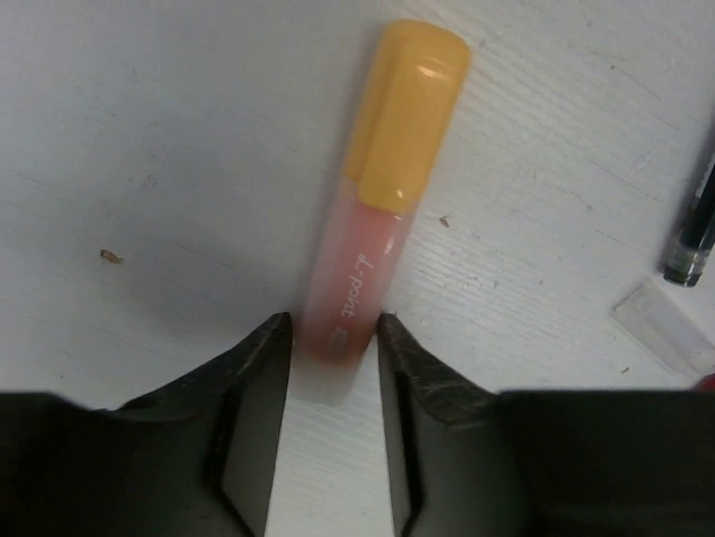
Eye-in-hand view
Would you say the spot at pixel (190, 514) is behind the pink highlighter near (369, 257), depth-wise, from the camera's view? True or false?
false
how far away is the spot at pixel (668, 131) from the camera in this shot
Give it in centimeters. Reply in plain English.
The camera sees the spot at pixel (668, 131) at a depth of 12.4 centimeters.
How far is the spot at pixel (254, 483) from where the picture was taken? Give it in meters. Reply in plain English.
The spot at pixel (254, 483) has a depth from the camera of 0.097 meters.
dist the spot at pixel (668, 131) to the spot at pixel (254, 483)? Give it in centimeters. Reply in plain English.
The distance of the spot at pixel (668, 131) from the spot at pixel (254, 483) is about 14.5 centimeters.
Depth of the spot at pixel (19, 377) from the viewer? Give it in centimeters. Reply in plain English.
From the viewpoint of this photo, the spot at pixel (19, 377) is 15.5 centimeters away.
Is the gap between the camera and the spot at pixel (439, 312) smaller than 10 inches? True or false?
true
